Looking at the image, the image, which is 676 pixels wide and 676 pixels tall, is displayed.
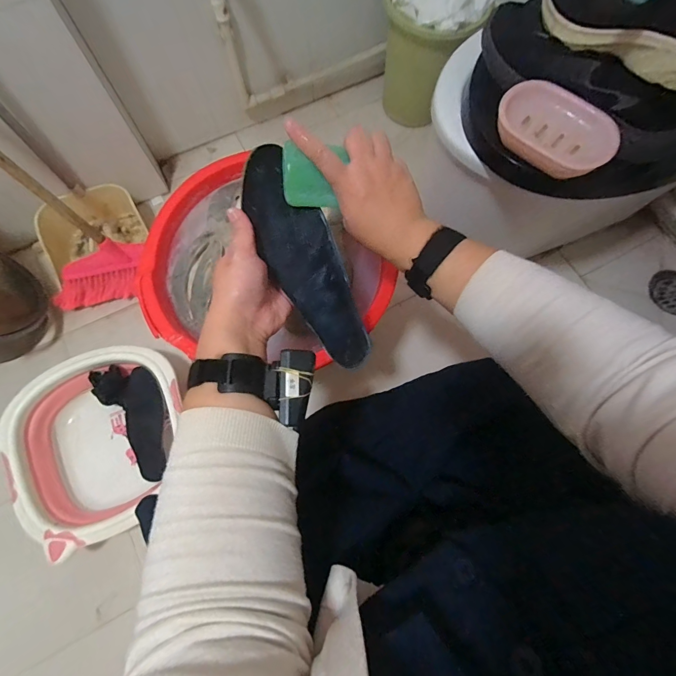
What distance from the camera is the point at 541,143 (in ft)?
1.52

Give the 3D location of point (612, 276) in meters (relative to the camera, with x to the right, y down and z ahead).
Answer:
(0.704, -0.159, 0.922)

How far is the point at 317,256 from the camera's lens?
1.233 ft

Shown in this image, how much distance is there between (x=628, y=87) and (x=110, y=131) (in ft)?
2.92

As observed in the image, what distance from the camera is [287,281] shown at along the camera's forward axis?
1.222 ft

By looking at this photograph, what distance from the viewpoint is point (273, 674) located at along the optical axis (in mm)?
198

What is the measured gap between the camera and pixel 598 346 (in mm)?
275

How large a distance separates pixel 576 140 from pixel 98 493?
1.02m

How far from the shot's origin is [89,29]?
0.68 metres

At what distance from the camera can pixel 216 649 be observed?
0.20 meters

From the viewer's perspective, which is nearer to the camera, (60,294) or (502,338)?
(502,338)

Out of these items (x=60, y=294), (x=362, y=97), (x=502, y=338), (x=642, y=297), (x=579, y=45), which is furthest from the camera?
(x=362, y=97)

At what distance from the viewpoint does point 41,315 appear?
81.1 cm

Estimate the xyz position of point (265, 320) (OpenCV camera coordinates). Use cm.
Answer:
(-6.8, -1.6, 33.7)

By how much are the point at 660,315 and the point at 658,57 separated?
2.565ft

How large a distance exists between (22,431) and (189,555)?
0.68 meters

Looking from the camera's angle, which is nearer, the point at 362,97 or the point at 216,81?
the point at 216,81

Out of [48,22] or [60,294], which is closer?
[48,22]

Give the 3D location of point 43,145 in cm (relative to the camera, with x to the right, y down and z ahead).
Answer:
(-58.2, -38.1, 70.9)

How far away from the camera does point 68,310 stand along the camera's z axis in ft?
2.77

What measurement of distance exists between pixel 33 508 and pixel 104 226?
0.65 meters

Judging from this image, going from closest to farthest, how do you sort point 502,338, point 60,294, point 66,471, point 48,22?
point 502,338, point 48,22, point 66,471, point 60,294

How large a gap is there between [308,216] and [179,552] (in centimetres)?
30.7
